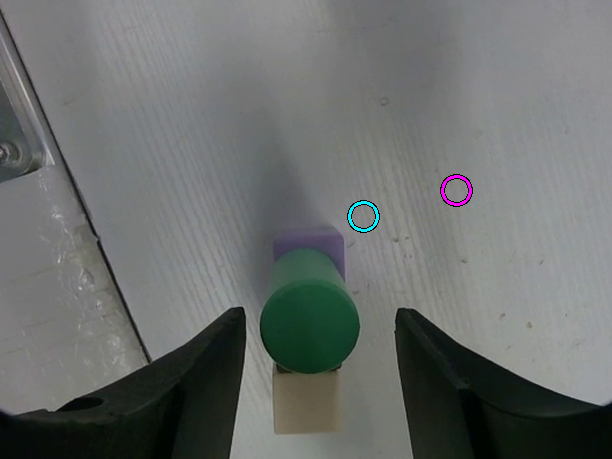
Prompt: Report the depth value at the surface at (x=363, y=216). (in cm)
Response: Somewhere near 21.7 cm.

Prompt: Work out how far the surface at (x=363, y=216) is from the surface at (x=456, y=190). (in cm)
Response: ~4.7 cm

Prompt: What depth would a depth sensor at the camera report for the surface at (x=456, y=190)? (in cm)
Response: Maybe 21.7 cm.

